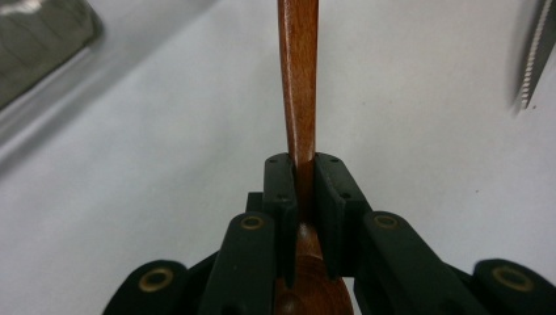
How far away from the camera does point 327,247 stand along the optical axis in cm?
8.1

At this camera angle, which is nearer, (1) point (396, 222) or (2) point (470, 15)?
(1) point (396, 222)

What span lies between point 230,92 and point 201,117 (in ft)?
0.06

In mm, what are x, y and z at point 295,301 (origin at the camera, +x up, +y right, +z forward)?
(-44, 5, 86)

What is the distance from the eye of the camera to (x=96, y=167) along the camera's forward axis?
13.2 centimetres

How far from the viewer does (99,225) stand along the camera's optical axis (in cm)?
12.9

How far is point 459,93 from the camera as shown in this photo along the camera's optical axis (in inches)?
6.30

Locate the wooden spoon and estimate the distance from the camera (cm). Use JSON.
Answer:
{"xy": [298, 84], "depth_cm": 8.9}

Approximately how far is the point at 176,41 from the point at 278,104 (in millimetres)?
61

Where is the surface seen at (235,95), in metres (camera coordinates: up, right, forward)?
(0.032, -0.022, 0.145)

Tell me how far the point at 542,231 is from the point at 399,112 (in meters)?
0.10

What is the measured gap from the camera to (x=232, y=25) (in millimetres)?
150

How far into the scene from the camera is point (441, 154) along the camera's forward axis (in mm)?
154

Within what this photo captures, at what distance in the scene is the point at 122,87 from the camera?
0.14 m

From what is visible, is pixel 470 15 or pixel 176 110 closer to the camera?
pixel 176 110

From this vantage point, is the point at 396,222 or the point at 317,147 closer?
the point at 396,222

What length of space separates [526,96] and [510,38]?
3.7 cm

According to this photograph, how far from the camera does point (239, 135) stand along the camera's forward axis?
142 millimetres
